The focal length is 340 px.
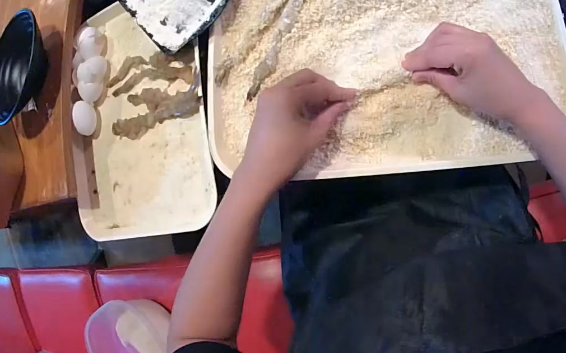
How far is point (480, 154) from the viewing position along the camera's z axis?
29.9 cm

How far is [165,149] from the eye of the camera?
1.410 ft

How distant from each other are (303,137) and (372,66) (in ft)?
0.38

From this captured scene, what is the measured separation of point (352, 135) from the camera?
341mm

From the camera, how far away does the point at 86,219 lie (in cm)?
48.3

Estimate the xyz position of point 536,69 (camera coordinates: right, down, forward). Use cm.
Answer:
(26.7, -11.6, 28.1)

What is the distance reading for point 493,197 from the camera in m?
0.40

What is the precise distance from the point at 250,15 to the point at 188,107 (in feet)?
0.43

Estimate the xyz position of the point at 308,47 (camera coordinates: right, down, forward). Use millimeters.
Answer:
(25, -140, 356)

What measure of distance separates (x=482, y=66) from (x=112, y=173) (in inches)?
19.09

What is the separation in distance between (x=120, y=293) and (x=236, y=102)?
62.4 centimetres

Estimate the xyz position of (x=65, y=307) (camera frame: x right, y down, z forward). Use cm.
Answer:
(-72.4, 41.9, 88.6)

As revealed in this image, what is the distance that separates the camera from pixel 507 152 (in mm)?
291

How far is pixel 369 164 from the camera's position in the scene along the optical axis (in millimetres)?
339

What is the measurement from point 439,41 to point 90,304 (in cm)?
100.0

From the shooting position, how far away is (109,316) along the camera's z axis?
667mm

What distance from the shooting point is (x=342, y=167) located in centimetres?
34.5
